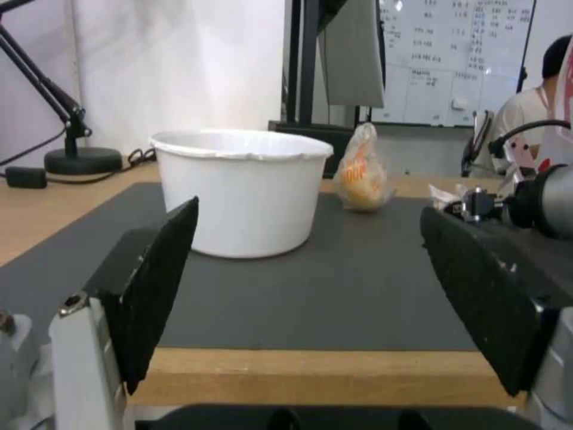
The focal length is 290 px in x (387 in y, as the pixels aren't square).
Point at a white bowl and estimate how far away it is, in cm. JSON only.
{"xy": [255, 180], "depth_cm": 28.3}
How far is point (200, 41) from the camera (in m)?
0.767
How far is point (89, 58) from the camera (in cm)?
76.4
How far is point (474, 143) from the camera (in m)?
2.136
